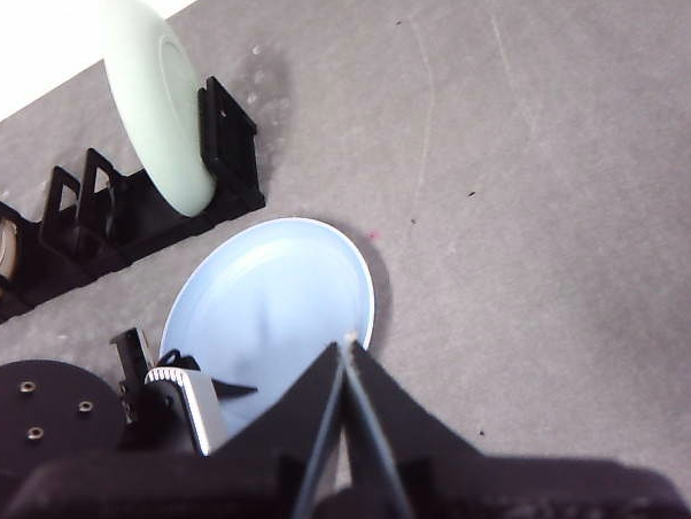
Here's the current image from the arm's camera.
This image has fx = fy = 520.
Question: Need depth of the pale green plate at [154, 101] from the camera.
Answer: About 393 millimeters

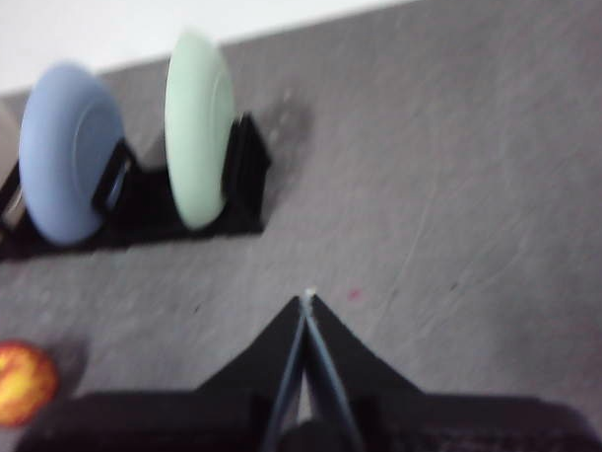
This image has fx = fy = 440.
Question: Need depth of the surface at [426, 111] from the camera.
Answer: About 532 millimeters

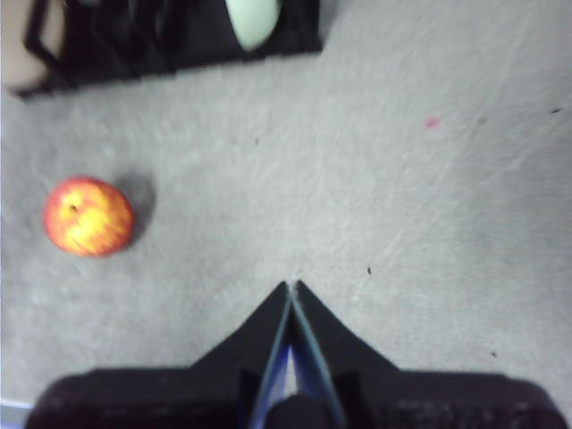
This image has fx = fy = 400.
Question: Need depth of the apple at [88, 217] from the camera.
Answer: About 356 millimeters

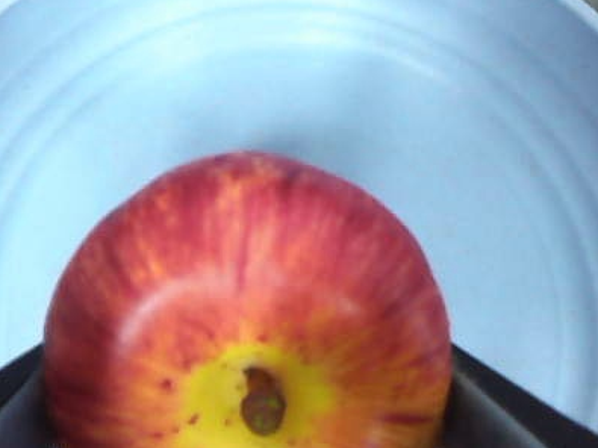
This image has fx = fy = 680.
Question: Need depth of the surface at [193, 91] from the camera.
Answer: About 180 millimeters

